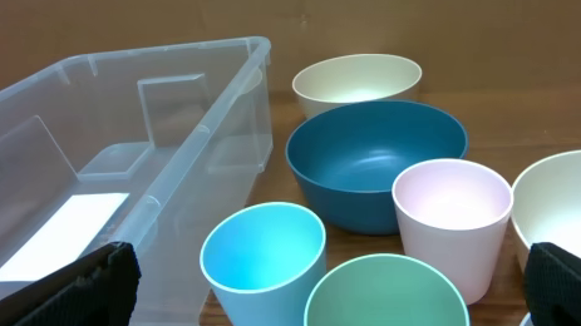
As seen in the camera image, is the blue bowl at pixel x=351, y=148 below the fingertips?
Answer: No.
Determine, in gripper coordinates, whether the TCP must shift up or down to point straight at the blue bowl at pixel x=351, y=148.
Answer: You'd move down.
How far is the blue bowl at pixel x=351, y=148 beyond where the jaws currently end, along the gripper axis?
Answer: Still 33.1 centimetres.
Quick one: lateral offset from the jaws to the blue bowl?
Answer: Maybe 2.8 centimetres to the right.
